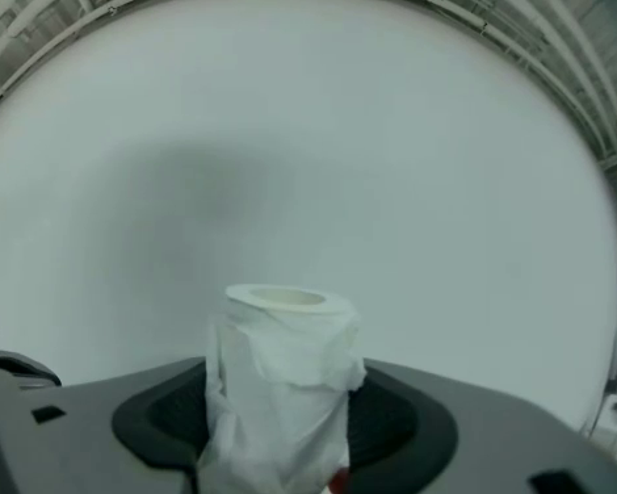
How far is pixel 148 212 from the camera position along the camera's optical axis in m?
0.20

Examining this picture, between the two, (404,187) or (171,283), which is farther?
(404,187)

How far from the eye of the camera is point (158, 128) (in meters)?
0.23

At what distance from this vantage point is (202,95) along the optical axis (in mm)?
252

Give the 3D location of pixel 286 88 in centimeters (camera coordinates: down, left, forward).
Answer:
(-25.4, 2.7, 27.3)

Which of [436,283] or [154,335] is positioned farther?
[436,283]

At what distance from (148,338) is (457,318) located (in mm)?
394

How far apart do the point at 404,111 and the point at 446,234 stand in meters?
0.22

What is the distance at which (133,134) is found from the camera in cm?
22.2

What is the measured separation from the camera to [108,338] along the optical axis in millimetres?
159

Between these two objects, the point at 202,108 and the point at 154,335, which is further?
the point at 202,108

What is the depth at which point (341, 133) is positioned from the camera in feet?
0.87

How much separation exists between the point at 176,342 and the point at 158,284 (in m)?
0.07

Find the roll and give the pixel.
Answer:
(282, 361)

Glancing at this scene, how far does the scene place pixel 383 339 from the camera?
0.21 meters

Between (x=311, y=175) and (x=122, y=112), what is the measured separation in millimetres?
369

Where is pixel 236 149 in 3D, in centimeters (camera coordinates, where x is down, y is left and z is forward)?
(-13.0, 9.1, 23.6)

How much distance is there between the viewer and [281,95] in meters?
0.27
